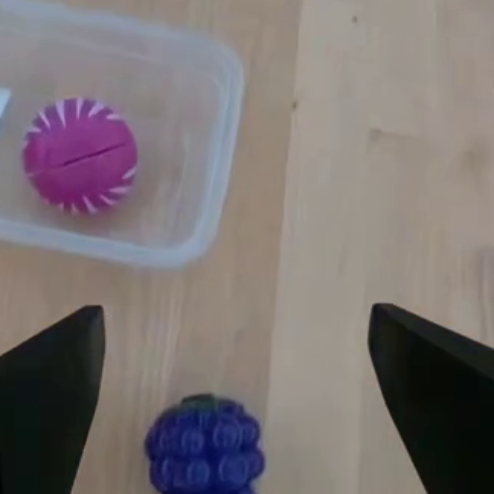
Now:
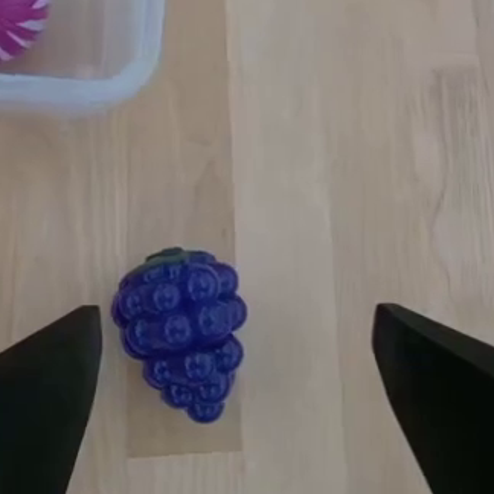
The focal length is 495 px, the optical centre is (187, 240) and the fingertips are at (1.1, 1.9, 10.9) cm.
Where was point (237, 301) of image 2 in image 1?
[256, 453]
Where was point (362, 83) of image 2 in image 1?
[404, 257]
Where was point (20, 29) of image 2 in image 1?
[110, 193]
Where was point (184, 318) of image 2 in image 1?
[205, 463]
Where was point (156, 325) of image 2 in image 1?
[180, 465]
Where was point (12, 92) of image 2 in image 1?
[93, 252]
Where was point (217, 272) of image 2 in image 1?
[241, 424]
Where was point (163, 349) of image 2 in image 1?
[183, 489]
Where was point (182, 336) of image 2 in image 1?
[201, 480]
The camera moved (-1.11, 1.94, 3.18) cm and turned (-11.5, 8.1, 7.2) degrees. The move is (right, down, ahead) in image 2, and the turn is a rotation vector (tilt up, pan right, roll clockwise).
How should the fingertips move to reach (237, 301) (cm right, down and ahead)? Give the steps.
Match in image 1: (256, 453)
Lens distortion: small
Corrected for the turn = (256, 453) rotated by (11.5, -8.1, -7.2) degrees = (202, 336)
Shift in x = 202 - 237 = -35 px
Pixels from centre = 202 - 187 = 15 px
Depth = (focal length * move right - pixels from centre * move ahead) / shift = (495 * (-1.11) - 15 * 3.18) / (-35) = (-549.45 - 47.7) / (-35) = -597.15 / (-35) = 17.1 cm
Right of the camera = (x - centre x) * depth / focal length = (237 - 187) * 17.1 / 495 = 1.7 cm
Down from the camera = (y - centre y) * depth / focal length = (301 - 240) * 17.1 / 495 = 2.1 cm
Offset = (right, down, depth) - fingertips = (1.7, 2.1, 17.1) - (1.1, 1.9, 10.9) = (0.6, 0.2, 6.2) cm
Between the fingers? no
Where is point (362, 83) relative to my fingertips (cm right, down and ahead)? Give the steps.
Match in image 1: (404, 257)
Lens distortion: small
Corrected for the turn = (404, 257) rotated by (11.5, -8.1, -7.2) degrees = (322, 136)
Shift in y = 136 - 83 = 53 px
Pixels from centre = 136 - 240 = -104 px
Depth = (focal length * move down - pixels from centre * move ahead) / shift = (495 * 1.94 - (-104) * 3.18) / 53 = (960.3 - (-330.72)) / 53 = 1291.02 / 53 = 24.4 cm
Right of the camera = (x - centre x) * depth / focal length = (362 - 187) * 24.4 / 495 = 8.6 cm
Down from the camera = (y - centre y) * depth / focal length = (83 - 240) * 24.4 / 495 = -7.7 cm
Offset = (right, down, depth) - fingertips = (8.6, -7.7, 24.4) - (1.1, 1.9, 10.9) = (7.5, -9.6, 13.5) cm
Between the fingers? no
